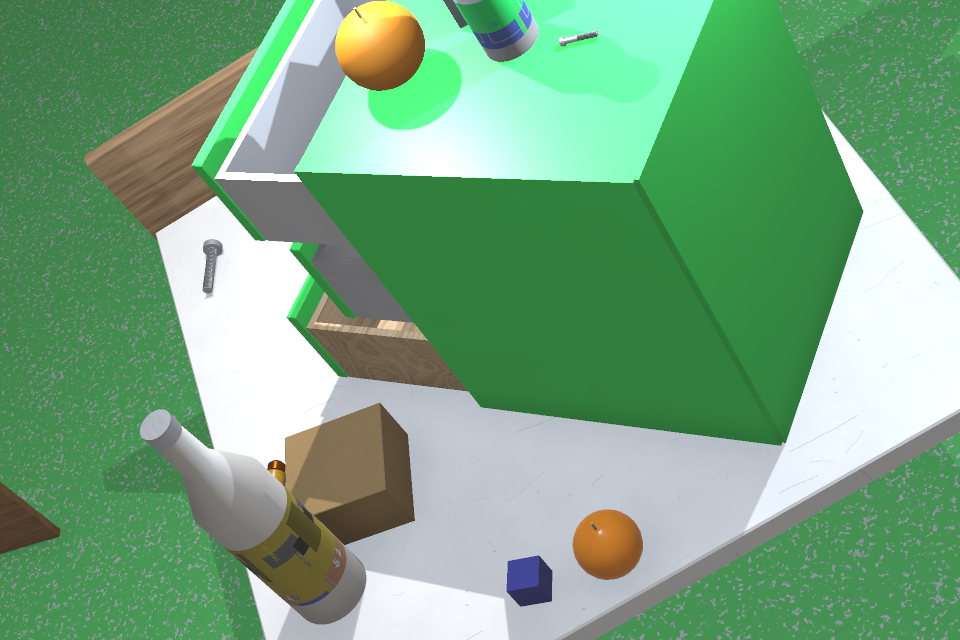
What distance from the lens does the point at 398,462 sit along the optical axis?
157.8 centimetres

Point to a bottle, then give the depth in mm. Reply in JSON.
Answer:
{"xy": [261, 524], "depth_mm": 1416}

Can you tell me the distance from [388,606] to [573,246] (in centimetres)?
43.4

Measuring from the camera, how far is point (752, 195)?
133.6cm

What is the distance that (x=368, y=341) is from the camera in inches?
63.45

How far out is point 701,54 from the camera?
1240 millimetres

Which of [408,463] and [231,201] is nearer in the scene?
[231,201]

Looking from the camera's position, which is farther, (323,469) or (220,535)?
(323,469)

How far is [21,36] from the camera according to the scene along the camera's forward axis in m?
3.835

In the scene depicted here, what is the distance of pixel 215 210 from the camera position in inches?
77.99

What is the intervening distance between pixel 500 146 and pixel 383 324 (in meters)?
0.501

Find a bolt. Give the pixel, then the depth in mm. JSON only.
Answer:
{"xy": [577, 38], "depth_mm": 1285}

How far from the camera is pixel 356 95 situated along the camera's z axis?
1.374m

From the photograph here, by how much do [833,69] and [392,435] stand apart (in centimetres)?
134.5

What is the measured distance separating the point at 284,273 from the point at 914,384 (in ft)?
2.481

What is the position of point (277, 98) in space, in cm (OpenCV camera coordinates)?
(-18.6, -20.3, 149.2)

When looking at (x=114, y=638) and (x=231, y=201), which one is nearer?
(x=231, y=201)

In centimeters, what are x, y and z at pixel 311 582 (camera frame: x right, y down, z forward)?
(-15.4, 24.0, 148.5)

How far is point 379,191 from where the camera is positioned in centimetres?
132.3
